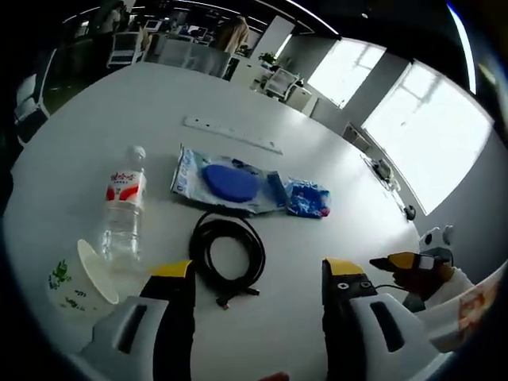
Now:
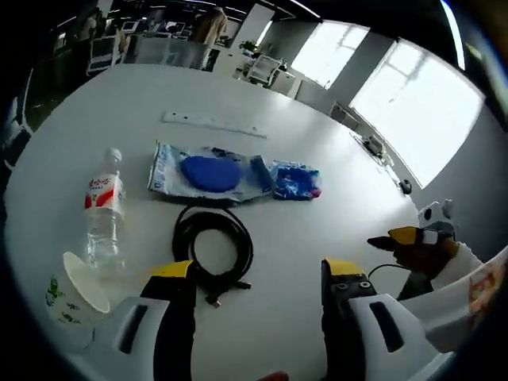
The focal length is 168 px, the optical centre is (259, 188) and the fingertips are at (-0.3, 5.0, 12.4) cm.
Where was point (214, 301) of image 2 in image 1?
[224, 303]
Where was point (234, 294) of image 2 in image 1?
[242, 299]
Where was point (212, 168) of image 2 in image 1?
[231, 178]
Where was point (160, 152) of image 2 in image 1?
[184, 156]
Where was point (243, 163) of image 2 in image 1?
[260, 177]
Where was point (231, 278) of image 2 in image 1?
[243, 284]
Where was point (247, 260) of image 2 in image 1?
[259, 269]
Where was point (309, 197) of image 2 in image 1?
[318, 215]
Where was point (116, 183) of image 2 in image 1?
[140, 180]
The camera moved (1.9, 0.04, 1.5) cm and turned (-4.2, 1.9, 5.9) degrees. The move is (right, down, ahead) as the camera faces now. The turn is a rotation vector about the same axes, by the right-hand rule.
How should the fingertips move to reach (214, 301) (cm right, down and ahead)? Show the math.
In image 1: (224, 303)
Lens distortion: too large to triangulate
Depth by eye: about 15.4 cm
Right of the camera: about -5.0 cm
Down from the camera: about 12.7 cm
Offset = (right, down, depth) - fingertips = (-5.0, 12.7, 15.4) - (-0.3, 5.0, 12.4) = (-4.7, 7.7, 3.0) cm
Is that point where the fingertips would close? no
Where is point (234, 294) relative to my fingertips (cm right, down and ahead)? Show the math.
In image 1: (242, 299)
Lens distortion: too large to triangulate
Depth by eye: about 17.8 cm
Right of the camera: about -3.1 cm
Down from the camera: about 13.1 cm
Offset = (right, down, depth) - fingertips = (-3.1, 13.1, 17.8) - (-0.3, 5.0, 12.4) = (-2.8, 8.1, 5.4) cm
Is that point where the fingertips would close? no
